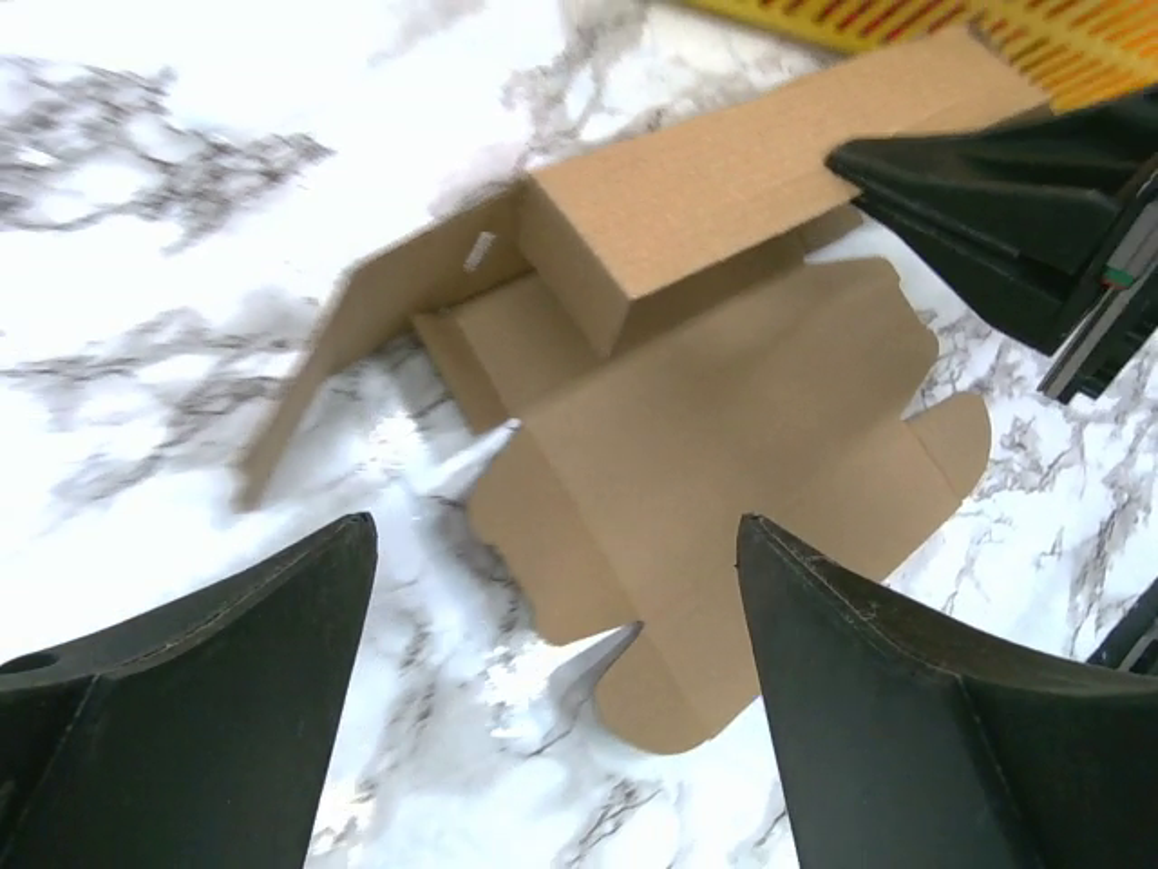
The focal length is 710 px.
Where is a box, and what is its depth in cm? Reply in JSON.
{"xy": [697, 379], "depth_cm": 30.9}
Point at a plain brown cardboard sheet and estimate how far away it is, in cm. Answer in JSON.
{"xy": [766, 406], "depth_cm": 32.2}
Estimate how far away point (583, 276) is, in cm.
19.2
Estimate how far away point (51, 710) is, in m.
0.060
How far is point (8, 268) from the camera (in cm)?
21.3
